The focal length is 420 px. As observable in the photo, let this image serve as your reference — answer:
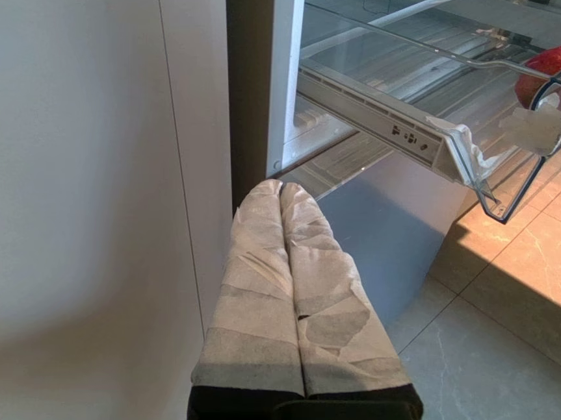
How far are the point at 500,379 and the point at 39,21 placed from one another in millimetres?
1348

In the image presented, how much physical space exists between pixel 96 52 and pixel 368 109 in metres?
0.28

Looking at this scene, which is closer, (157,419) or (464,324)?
(157,419)

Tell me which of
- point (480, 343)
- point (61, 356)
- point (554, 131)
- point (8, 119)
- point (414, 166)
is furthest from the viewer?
point (480, 343)

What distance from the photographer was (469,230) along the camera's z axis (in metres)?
1.61

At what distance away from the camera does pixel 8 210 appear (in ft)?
1.07

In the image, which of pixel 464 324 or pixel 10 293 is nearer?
pixel 10 293

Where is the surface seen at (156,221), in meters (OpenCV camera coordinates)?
(-0.138, 0.011, 0.459)

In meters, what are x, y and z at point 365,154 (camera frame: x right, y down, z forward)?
(0.109, -0.075, 0.579)

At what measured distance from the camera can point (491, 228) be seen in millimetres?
1628

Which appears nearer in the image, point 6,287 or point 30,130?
point 30,130

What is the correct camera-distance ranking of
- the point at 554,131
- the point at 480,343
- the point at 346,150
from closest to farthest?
the point at 554,131 < the point at 346,150 < the point at 480,343

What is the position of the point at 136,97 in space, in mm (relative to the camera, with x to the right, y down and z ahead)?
(-124, -97, 356)

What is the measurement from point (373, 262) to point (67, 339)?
54.1 cm

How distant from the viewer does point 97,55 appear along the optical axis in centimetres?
31.0

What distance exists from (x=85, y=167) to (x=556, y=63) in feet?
1.69

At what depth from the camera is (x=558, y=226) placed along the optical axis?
5.463ft

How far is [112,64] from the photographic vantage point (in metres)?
0.32

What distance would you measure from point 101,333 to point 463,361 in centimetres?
107.8

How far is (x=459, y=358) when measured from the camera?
1.25m

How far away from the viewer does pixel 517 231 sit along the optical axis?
162.8 centimetres

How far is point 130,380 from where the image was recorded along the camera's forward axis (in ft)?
1.99

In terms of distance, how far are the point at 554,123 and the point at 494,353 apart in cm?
111.6
